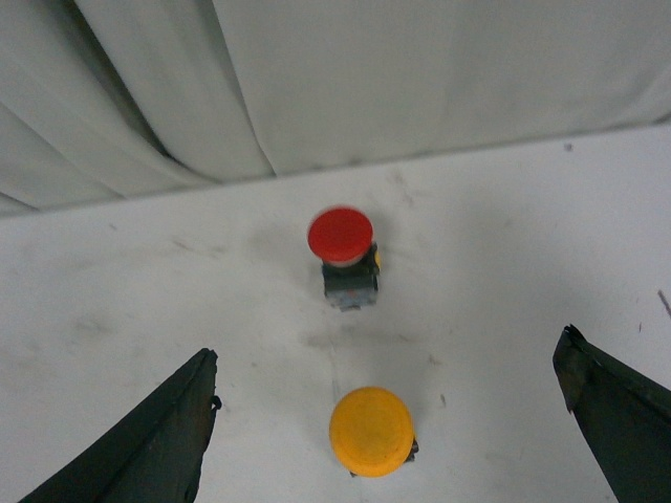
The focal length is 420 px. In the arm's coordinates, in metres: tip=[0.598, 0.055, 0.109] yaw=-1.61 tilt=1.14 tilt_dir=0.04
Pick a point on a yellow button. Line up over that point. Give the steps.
Yellow button: pixel (372, 430)
Spot straight below the gripper: (387, 439)
Gap right in the image ≈ -0.007 m
Gap up in the image ≈ 0.004 m
Image right, in the arm's axes = (cos(yaw), sin(yaw)) = (cos(-1.61), sin(-1.61)) = (-0.039, -0.999)
Image up, in the arm's axes = (-sin(yaw), cos(yaw)) = (0.999, -0.039)
Move = gap right × image right + gap up × image up = -0.007 × (-0.039, -0.999) + 0.004 × (0.999, -0.039) = (0.004, 0.007) m
New position = tip + move = (0.598, 0.055) + (0.004, 0.007) = (0.602, 0.062) m
Length of the move = √(0.004² + 0.007²) = 0.008 m
Lined up before the move (within 0.02 m)? 0.008 < 0.02, so yes
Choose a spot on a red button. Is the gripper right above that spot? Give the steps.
Red button: pixel (343, 255)
Spot straight below the gripper: (387, 439)
Gap right in the image ≈ -0.020 m
Gap up in the image ≈ 0.096 m
Image right, in the arm's axes = (cos(yaw), sin(yaw)) = (cos(-1.61), sin(-1.61)) = (-0.039, -0.999)
Image up, in the arm's axes = (-sin(yaw), cos(yaw)) = (0.999, -0.039)
Move = gap right × image right + gap up × image up = -0.020 × (-0.039, -0.999) + 0.096 × (0.999, -0.039) = (0.097, 0.016) m
New position = tip + move = (0.598, 0.055) + (0.097, 0.016) = (0.695, 0.071) m
Length of the move = √(0.097² + 0.016²) = 0.098 m
Lined up (within 0.02 m)? 0.098 ≥ 0.02, so no
